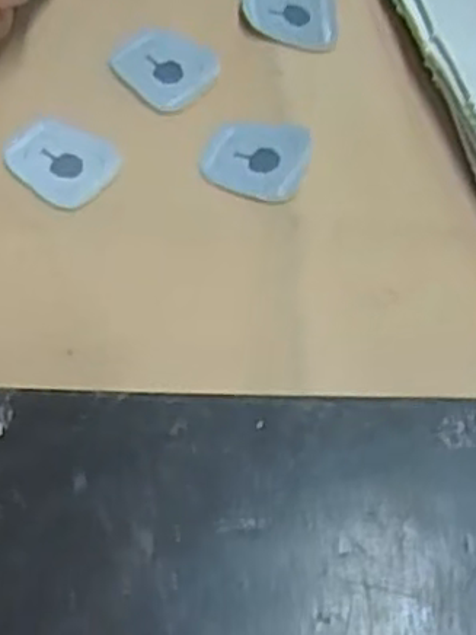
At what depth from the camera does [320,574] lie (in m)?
0.231

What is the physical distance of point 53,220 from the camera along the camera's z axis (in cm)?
31.7

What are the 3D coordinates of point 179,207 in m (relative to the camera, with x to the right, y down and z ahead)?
(-0.021, -0.038, 0.324)

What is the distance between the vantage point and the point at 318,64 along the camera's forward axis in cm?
36.5

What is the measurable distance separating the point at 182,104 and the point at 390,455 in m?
0.169

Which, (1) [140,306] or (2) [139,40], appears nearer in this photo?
(1) [140,306]

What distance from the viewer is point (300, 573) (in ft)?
0.758

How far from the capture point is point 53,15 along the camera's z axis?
0.379 m

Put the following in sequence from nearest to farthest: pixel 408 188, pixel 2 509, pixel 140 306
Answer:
1. pixel 2 509
2. pixel 140 306
3. pixel 408 188

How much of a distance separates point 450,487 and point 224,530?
6.5 cm

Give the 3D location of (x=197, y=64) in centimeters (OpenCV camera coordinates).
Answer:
(-1.6, -9.5, 35.9)

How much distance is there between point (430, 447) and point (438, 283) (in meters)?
0.080

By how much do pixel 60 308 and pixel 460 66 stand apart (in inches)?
6.75

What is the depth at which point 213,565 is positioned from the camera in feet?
0.761

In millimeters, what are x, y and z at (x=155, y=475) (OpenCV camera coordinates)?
(-24, 45, 247)

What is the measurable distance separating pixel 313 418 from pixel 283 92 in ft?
0.484

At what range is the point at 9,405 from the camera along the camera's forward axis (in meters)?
0.257

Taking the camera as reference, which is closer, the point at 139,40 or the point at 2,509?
the point at 2,509

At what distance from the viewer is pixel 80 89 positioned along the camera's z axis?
1.163 ft

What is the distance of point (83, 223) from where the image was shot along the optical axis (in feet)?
1.043

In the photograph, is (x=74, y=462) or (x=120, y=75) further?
(x=120, y=75)

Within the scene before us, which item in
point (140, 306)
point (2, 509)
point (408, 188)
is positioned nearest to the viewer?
point (2, 509)
